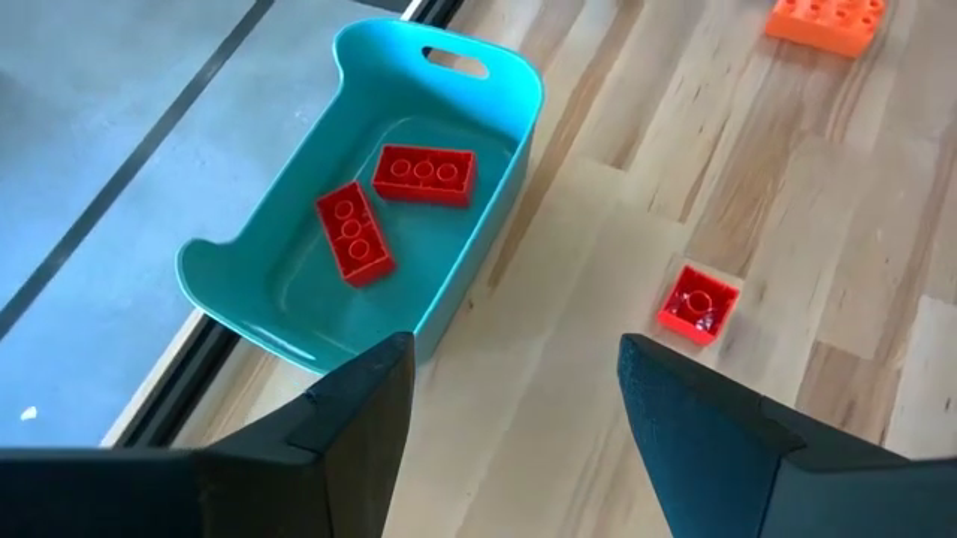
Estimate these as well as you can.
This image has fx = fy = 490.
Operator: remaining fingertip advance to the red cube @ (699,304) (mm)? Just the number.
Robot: 150
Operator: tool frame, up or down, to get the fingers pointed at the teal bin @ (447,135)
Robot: up
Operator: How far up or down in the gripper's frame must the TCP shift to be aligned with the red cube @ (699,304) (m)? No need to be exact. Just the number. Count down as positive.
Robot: +0.05
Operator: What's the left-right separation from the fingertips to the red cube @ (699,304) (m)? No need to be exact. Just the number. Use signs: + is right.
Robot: +0.11
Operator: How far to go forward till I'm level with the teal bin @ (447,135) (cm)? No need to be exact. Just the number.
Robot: 26
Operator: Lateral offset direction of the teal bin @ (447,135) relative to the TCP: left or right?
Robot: left
